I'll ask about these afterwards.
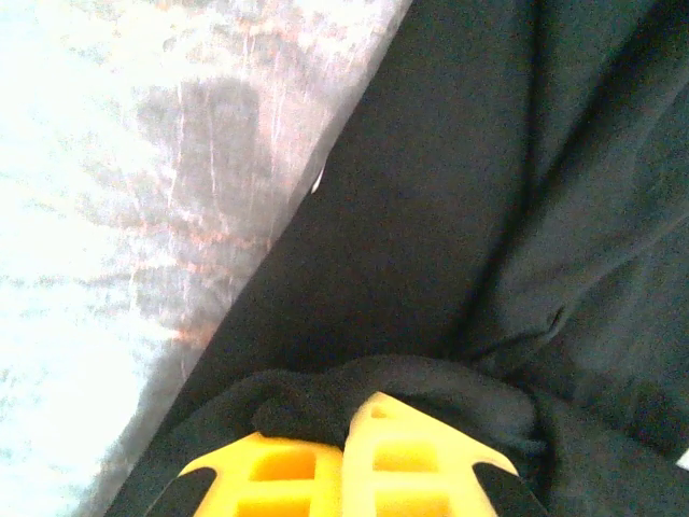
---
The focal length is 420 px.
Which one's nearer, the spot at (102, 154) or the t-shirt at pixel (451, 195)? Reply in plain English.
Looks like the spot at (102, 154).
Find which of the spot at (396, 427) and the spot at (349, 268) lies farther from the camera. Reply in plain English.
That would be the spot at (349, 268).
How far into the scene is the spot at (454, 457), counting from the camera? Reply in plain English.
About 0.065 meters.
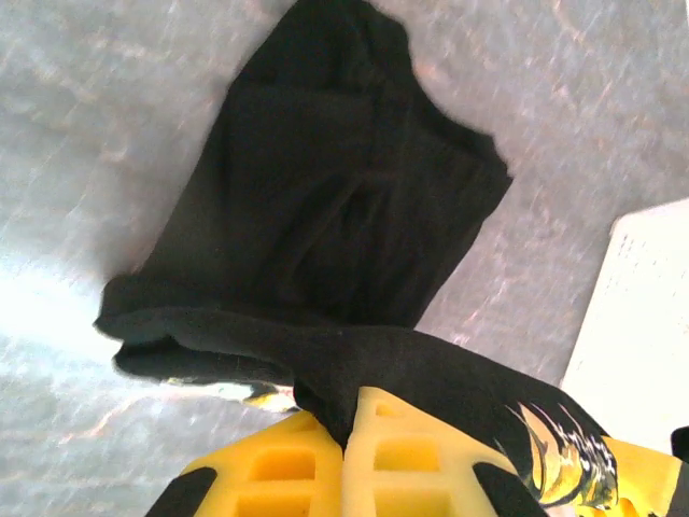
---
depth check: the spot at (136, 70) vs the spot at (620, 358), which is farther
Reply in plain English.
That's the spot at (620, 358).
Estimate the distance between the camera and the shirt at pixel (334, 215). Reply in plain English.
I'd say 0.284 meters.
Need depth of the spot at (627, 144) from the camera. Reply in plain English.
That's 0.434 meters.
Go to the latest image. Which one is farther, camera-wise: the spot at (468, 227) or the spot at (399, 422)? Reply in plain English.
Probably the spot at (468, 227).
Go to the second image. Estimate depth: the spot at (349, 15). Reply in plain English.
It's 0.243 meters away.
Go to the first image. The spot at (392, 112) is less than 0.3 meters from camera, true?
yes
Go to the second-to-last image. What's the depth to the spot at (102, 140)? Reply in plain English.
Approximately 0.113 meters.
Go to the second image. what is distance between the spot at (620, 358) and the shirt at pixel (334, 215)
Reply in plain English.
Best guess: 0.563 meters.
